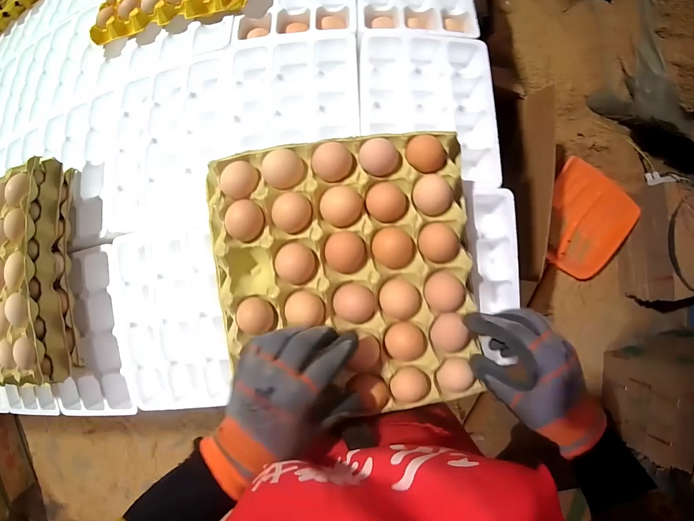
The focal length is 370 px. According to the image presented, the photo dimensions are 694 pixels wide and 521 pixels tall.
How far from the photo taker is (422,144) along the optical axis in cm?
37.8

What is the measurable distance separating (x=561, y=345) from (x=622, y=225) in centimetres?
143.2

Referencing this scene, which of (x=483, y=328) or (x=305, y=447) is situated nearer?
(x=305, y=447)

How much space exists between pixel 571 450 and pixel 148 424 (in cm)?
150.3

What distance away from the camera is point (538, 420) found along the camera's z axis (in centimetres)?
27.1

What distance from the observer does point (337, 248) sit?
14.73 inches

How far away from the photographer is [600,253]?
1.340m

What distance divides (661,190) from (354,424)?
5.530 feet

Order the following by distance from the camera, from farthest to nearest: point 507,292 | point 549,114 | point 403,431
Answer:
point 549,114, point 507,292, point 403,431

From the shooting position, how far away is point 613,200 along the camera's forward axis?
1.235 m

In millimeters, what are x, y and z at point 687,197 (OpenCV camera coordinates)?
(1431, -340, 1076)

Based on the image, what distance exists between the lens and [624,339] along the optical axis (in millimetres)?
1474

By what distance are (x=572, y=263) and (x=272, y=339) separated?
58.31 inches

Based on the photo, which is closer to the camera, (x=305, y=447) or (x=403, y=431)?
(x=305, y=447)

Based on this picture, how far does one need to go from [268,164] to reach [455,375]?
0.301 metres

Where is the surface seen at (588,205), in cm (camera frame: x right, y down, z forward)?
(98.2, -26.2, 129.1)

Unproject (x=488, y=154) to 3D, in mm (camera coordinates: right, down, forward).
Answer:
(190, -153, 477)

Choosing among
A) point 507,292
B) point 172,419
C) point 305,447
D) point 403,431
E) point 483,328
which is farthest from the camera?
point 172,419

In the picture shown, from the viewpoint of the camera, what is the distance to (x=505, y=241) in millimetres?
471

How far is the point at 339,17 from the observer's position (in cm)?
49.3

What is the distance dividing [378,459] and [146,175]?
1.526 feet

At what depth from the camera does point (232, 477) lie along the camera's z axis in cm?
26.2
